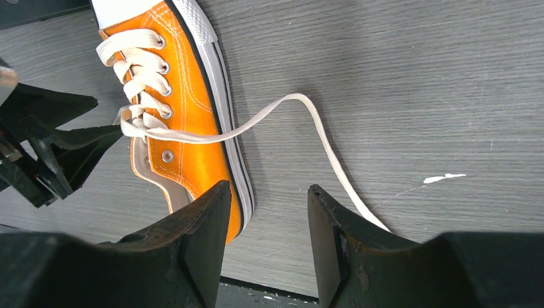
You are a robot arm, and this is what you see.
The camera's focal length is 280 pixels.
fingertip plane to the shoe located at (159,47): 10.1 centimeters
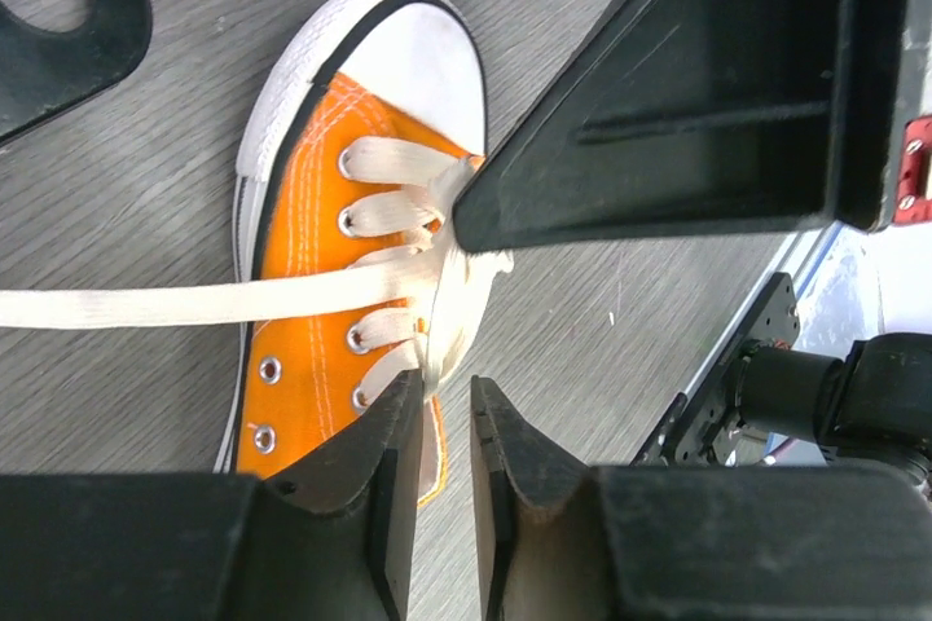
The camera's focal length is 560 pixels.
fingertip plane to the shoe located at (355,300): 2.0 centimeters
